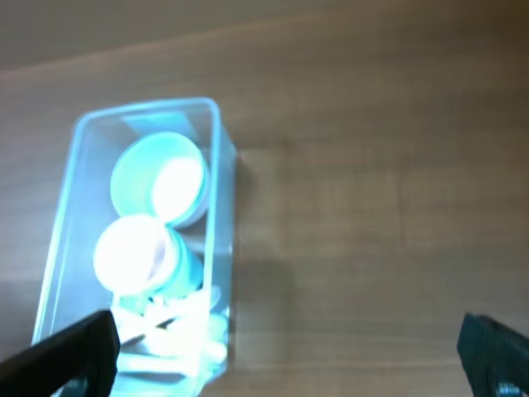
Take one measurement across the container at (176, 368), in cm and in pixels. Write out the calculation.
Actual size ≈ 19.4 cm
Edge pixels: (52, 241), (231, 250)
Apparent size = √((231 - 52)² + (250 - 241)²) = 179 px
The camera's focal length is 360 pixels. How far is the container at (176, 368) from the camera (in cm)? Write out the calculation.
Distance from the camera = focal length · actual size / apparent size = 360 · 19.4 / 179 = 39.0 cm
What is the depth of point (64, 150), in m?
0.55
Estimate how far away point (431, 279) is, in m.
0.40
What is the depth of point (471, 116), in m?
0.45
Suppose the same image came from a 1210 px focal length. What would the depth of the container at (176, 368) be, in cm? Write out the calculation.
Distance from the camera = focal length · actual size / apparent size = 1210 · 19.4 / 179 = 131.1 cm
